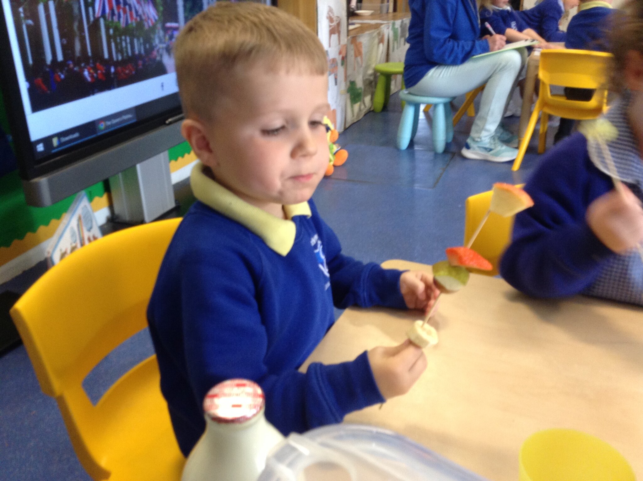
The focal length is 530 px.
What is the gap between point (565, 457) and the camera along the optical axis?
474 mm

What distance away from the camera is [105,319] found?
84 cm

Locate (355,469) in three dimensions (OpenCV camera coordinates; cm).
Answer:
(2, 17, 39)

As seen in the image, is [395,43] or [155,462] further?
[395,43]

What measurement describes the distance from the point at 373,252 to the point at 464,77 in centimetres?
169

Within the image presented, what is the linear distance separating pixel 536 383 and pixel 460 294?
210 mm

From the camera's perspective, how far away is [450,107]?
4078 millimetres

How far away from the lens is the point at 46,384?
742 mm

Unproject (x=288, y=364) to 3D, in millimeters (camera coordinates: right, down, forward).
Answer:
(-48, 179, 771)

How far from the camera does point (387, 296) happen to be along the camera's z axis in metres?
0.82

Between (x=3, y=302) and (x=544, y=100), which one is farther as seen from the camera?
(x=544, y=100)

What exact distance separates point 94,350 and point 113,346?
49mm

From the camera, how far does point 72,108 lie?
5.47 ft

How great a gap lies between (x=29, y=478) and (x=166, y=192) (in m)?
1.50

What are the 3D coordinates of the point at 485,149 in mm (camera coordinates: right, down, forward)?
(1084, -602, 3514)

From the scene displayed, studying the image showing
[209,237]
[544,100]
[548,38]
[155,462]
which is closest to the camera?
[209,237]

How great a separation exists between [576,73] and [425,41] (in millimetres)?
903

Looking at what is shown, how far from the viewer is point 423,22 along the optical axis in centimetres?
339

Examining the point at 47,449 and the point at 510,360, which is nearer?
the point at 510,360

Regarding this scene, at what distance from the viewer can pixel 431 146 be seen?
12.4 feet

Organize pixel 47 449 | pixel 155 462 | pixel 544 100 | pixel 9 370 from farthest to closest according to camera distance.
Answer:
pixel 544 100, pixel 9 370, pixel 47 449, pixel 155 462

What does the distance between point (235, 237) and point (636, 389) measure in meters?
0.52

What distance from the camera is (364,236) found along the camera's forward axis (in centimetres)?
246
